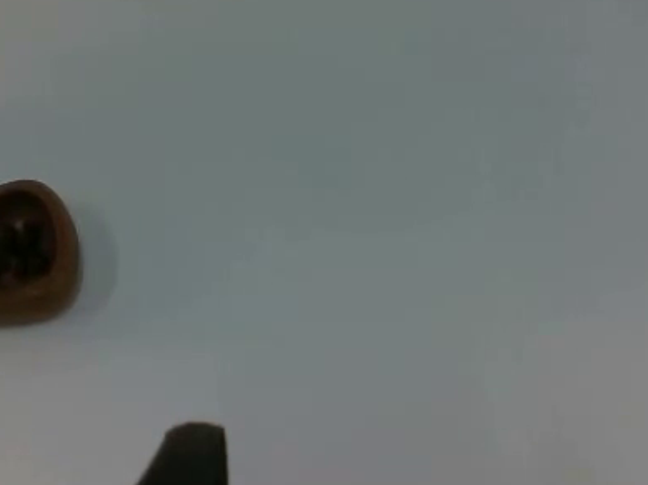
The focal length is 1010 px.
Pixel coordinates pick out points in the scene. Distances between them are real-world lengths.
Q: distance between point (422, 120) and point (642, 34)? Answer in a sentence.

The vector from point (422, 120) to point (642, 34) has a length of 150 mm.

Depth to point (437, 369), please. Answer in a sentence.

Point (437, 369) lies at roughly 455 mm from the camera.

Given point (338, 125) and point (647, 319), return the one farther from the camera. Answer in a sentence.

Of the two, point (338, 125) and point (647, 319), the farther is point (338, 125).

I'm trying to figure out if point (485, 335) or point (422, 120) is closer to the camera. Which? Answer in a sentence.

Between point (422, 120) and point (485, 335), the nearer to the camera turns out to be point (485, 335).

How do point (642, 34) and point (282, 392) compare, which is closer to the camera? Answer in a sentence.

Between point (282, 392) and point (642, 34), the nearer to the camera turns out to be point (282, 392).

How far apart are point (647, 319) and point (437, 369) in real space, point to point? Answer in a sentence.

Point (437, 369) lies at a distance from point (647, 319) of about 101 mm.

